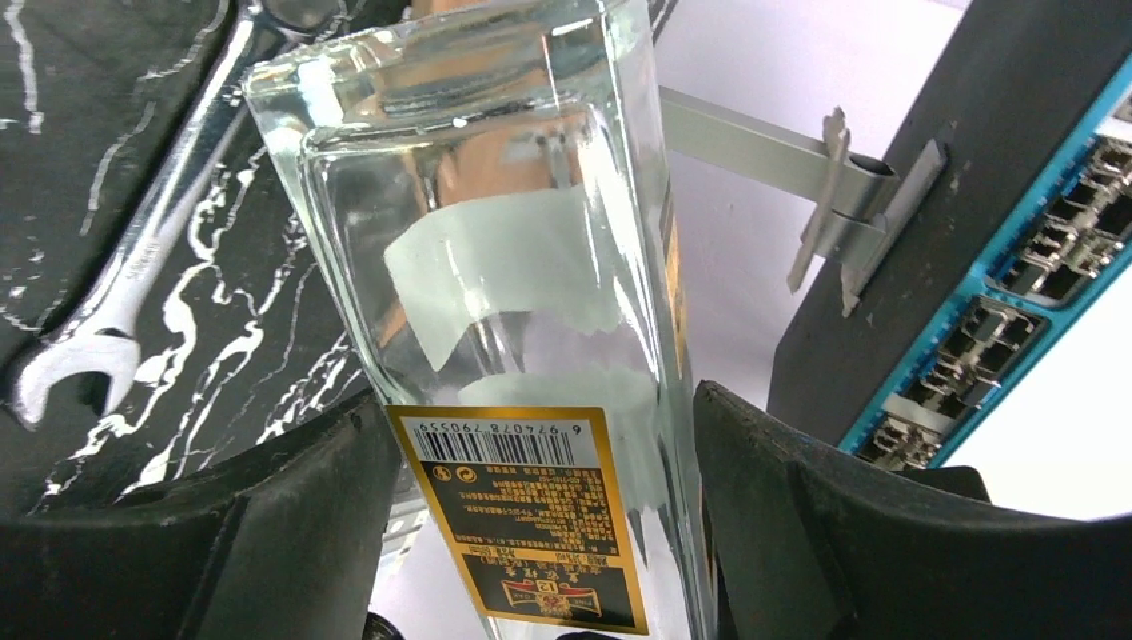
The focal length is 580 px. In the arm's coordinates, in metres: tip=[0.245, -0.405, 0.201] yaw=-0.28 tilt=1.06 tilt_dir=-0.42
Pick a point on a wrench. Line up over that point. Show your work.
Wrench: at (92, 346)
Spot straight below the gripper: (87, 157)
Error right in the image ≈ -0.046 m
Error up in the image ≈ -0.057 m
Image right, in the arm's axes = (cos(yaw), sin(yaw)) = (cos(-0.28), sin(-0.28)) = (0.961, -0.276)
Image up, in the arm's axes = (-sin(yaw), cos(yaw)) = (0.276, 0.961)
Move = error right * image right + error up * image up = -0.046 * (0.961, -0.276) + (-0.057) * (0.276, 0.961) = (-0.060, -0.042) m
Goal = tip + move = (0.245, -0.405) + (-0.060, -0.042) = (0.185, -0.447) m
Distance to move = sqrt((-0.060)^2 + (-0.042)^2) = 0.073 m
Already lined up (within 0.02 m)? 0.073 >= 0.02, so no
